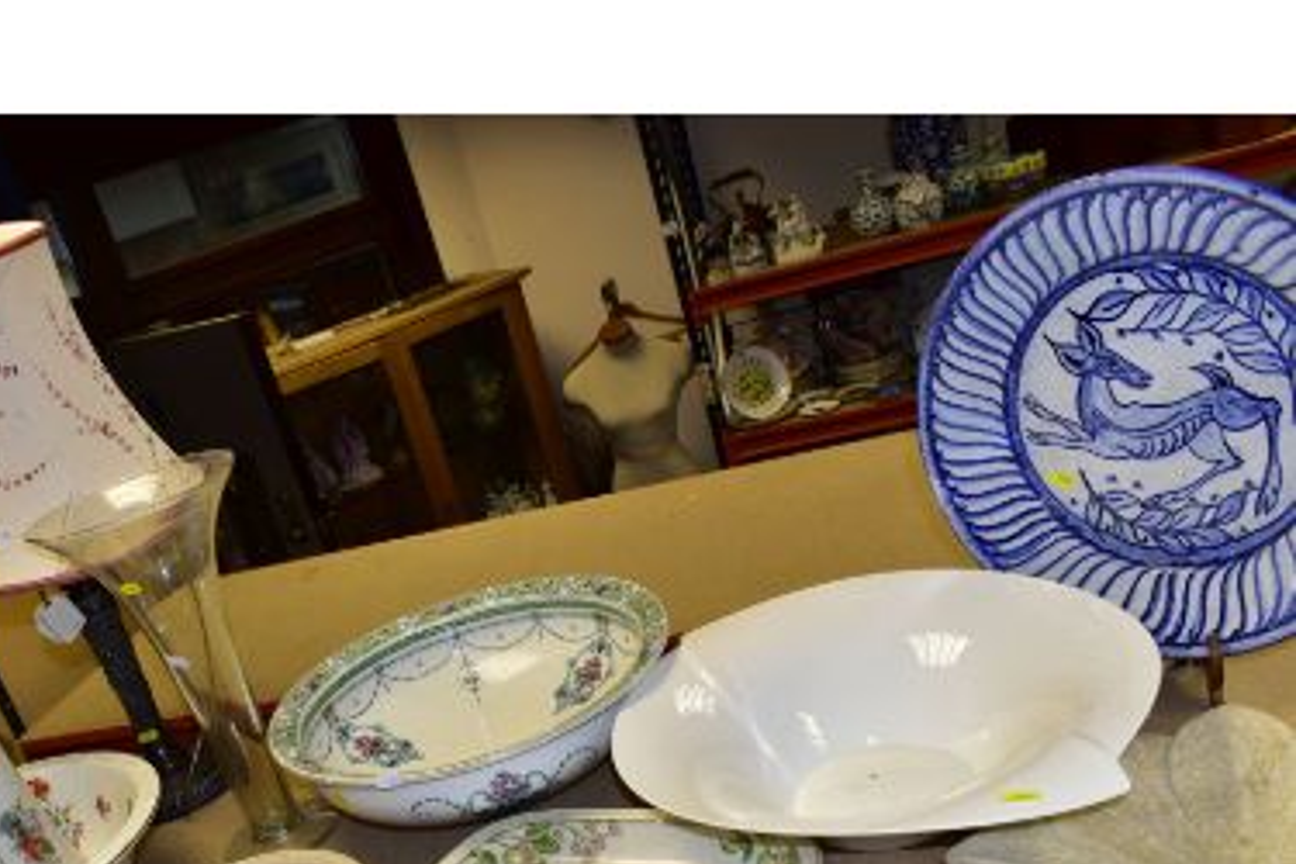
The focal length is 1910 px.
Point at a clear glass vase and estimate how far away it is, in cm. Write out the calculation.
Location: (184, 616)
Endpoints: (122, 482), (288, 841)
Size in pixels = √((288 - 122)² + (841 - 482)²) = 396 px
True size ≈ 33.7 cm
Distance from the camera = focal length · true size / size in pixels = 1910 · 33.7 / 396 = 162.5 cm
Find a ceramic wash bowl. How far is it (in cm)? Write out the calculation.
Location: (896, 710)
Endpoints: (613, 744), (1159, 675)
Size in pixels = √((1159 - 613)² + (744 - 675)²) = 550 px
True size ≈ 41.4 cm
Distance from the camera = focal length · true size / size in pixels = 1910 · 41.4 / 550 = 143.8 cm
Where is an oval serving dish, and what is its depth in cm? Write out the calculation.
Location: (471, 699)
Endpoints: (288, 768), (665, 627)
Size in pixels = √((665 - 288)² + (768 - 627)²) = 403 px
True size ≈ 35.2 cm
Distance from the camera = focal length · true size / size in pixels = 1910 · 35.2 / 403 = 166.8 cm
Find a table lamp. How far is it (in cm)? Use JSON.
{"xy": [5, 437], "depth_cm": 164.1}
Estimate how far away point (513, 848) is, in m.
1.53
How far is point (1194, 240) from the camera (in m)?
1.36
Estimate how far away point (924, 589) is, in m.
1.49
